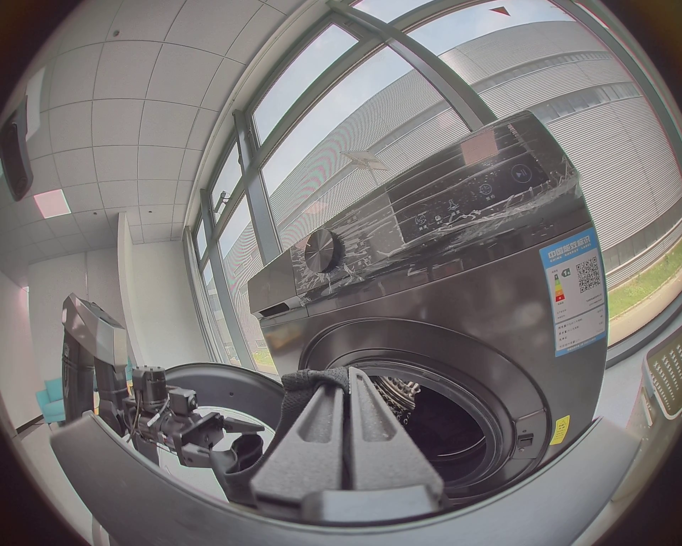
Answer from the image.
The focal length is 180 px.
For the point at 308,104 versus the point at 207,171, the deeper object is the point at 207,171.
Comparing the point at 200,179 and the point at 391,240, the more distant object is the point at 200,179.
The distance between the lens and the point at 240,230 is 1.88 m.
Depth comparison of the point at 194,378 and the point at 221,204: the farther is the point at 221,204.
